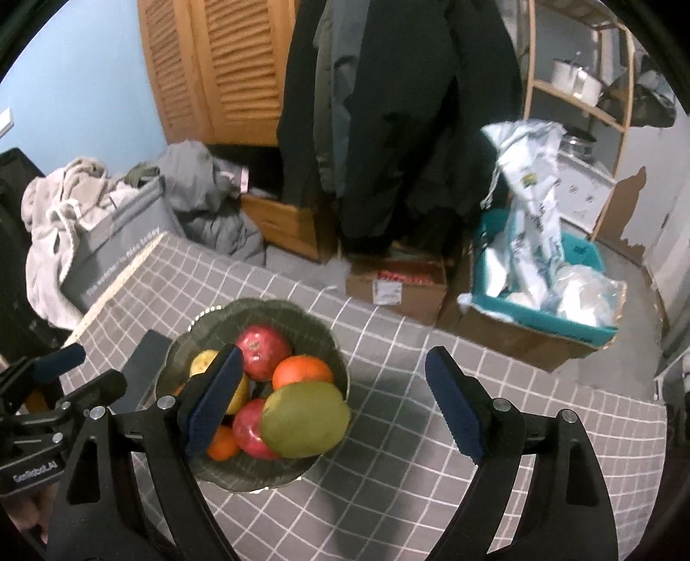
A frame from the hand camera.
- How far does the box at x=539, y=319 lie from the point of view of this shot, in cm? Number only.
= 36.1
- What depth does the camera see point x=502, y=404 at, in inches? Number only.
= 2.6
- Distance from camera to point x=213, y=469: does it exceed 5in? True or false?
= true
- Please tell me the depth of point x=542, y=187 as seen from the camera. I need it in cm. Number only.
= 38.7
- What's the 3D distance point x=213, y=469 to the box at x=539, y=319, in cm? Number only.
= 53.7
